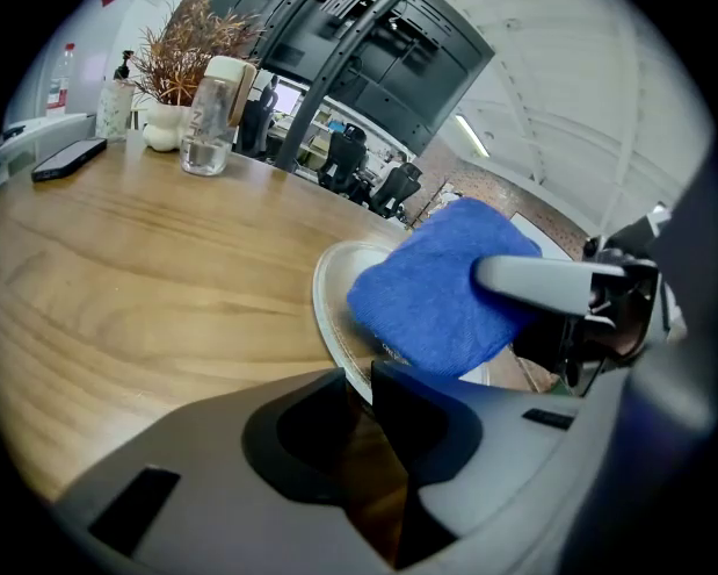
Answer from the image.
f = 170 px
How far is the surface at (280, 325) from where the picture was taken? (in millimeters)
~109 mm

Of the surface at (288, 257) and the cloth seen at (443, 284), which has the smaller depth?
the cloth seen at (443, 284)

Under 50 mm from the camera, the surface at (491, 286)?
no

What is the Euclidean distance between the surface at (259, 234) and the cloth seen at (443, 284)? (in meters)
~0.172 m

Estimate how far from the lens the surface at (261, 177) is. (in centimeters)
~25.8 cm

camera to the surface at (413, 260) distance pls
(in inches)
~4.5 in

